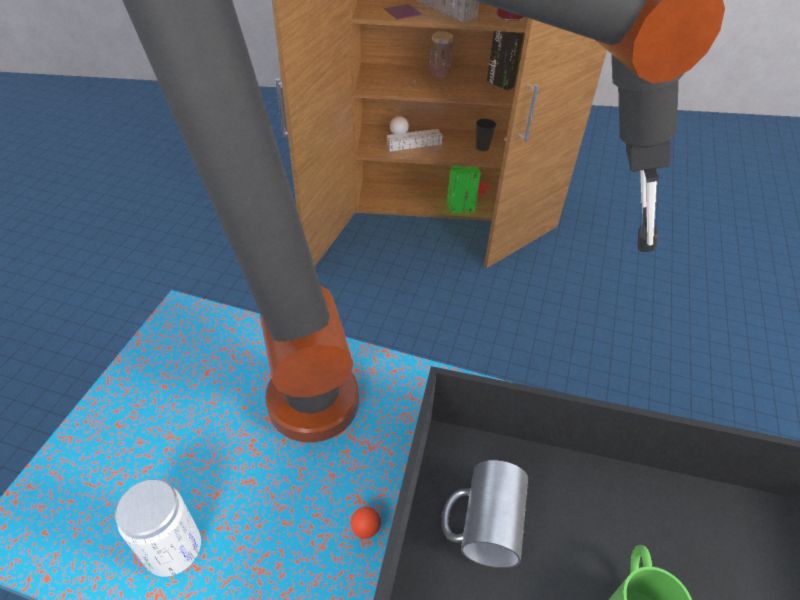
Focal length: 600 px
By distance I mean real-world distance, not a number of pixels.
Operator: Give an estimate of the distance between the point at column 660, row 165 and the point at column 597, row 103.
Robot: They're about 228.5 centimetres apart.
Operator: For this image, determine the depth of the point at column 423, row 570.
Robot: 75.7 centimetres.
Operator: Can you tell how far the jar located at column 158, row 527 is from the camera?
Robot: 66.3 centimetres, roughly.
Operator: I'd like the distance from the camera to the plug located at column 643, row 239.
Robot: Close to 86.1 centimetres.
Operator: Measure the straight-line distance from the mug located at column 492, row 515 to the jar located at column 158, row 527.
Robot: That's roughly 38.4 centimetres.
